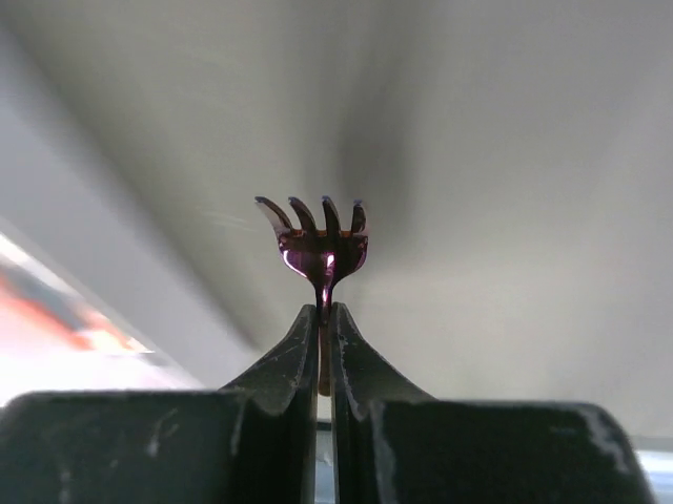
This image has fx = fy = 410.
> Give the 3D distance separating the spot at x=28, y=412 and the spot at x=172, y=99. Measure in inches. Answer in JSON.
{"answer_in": 3.9}
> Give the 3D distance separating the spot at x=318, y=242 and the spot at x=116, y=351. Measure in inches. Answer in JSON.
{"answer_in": 7.6}
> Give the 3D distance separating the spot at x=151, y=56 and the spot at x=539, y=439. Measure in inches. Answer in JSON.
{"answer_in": 4.5}
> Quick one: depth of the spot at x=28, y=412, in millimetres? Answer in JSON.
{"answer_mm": 33}
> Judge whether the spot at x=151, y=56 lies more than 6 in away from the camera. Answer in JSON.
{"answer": false}
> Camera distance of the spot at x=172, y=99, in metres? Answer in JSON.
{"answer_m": 0.113}
